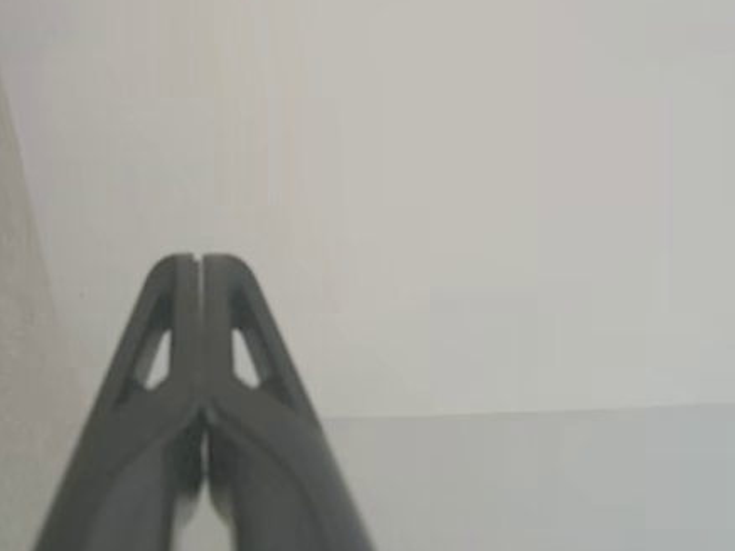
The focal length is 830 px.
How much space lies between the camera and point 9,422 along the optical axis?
36.5 centimetres

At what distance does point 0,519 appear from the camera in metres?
0.353

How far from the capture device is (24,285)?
0.401 m

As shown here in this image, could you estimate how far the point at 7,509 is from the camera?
36.2 centimetres

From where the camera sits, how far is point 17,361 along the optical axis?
1.263 ft
